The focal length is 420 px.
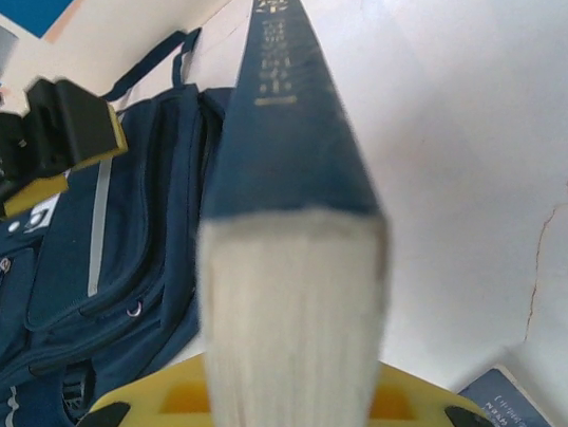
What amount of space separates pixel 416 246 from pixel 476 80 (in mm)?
119

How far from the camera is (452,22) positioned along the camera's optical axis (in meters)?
0.304

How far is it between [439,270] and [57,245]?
13.13 inches

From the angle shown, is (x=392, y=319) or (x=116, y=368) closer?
(x=392, y=319)

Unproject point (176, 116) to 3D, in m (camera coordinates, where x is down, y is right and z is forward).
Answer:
(-0.085, -0.094, 0.364)

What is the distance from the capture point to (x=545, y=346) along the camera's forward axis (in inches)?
7.88

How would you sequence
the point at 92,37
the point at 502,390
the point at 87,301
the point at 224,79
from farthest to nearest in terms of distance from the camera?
the point at 92,37 → the point at 224,79 → the point at 87,301 → the point at 502,390

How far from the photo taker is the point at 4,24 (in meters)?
0.579

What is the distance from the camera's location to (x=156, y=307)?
0.323m

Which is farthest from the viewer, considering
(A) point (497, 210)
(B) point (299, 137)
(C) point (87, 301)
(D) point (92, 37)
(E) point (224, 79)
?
(D) point (92, 37)

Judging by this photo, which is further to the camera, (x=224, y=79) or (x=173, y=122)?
(x=224, y=79)

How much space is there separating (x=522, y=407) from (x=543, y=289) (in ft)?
0.194

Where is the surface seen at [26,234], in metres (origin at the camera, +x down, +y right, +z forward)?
(0.022, -0.280, 0.446)

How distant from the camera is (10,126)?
25.7 centimetres

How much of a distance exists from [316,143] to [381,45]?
0.328m

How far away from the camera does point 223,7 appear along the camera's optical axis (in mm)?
588

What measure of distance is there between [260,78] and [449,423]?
5.8 centimetres

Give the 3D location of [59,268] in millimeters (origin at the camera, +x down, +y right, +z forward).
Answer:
(49, -200, 367)

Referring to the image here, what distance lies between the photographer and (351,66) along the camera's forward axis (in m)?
0.355

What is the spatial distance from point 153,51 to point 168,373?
25.51 inches

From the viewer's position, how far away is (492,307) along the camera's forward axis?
0.724 ft

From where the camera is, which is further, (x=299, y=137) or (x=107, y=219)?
(x=107, y=219)

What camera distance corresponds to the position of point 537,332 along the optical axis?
204 mm
